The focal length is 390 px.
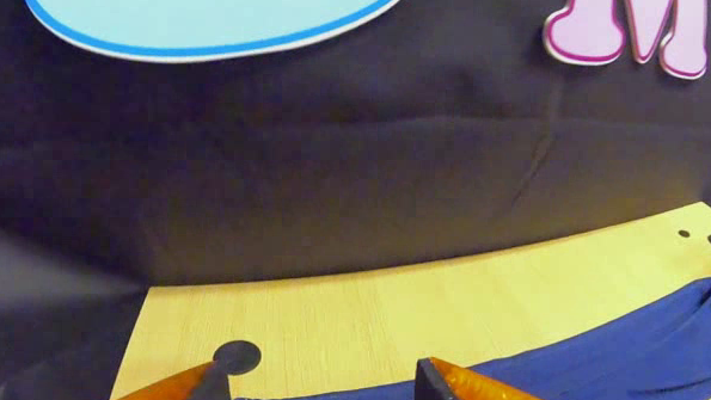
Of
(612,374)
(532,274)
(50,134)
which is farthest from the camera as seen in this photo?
(532,274)

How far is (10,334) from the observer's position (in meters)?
0.29

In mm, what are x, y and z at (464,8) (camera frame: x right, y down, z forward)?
(83, -157, 240)

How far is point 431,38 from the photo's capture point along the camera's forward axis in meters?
0.25

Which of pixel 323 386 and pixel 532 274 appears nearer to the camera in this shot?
pixel 323 386

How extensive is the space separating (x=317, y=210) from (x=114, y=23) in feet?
0.84

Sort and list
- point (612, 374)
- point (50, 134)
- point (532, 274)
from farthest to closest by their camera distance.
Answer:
point (532, 274)
point (612, 374)
point (50, 134)

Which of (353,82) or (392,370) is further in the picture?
(392,370)

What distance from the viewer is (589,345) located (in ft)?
1.13

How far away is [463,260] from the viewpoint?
1.629 feet

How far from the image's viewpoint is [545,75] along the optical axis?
29.0 cm

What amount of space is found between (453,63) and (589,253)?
405 millimetres

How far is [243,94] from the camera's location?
10.05 inches

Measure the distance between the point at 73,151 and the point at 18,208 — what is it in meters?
0.11

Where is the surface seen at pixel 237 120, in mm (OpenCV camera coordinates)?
(-88, -68, 270)

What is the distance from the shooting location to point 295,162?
314 millimetres

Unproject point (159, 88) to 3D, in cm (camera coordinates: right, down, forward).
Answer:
(-13.8, -9.0, 23.5)

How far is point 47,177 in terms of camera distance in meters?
0.26

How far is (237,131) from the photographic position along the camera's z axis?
0.28 m

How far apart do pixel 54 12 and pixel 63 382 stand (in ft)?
1.61

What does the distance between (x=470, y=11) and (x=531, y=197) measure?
0.26m

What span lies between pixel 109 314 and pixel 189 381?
1.254 ft
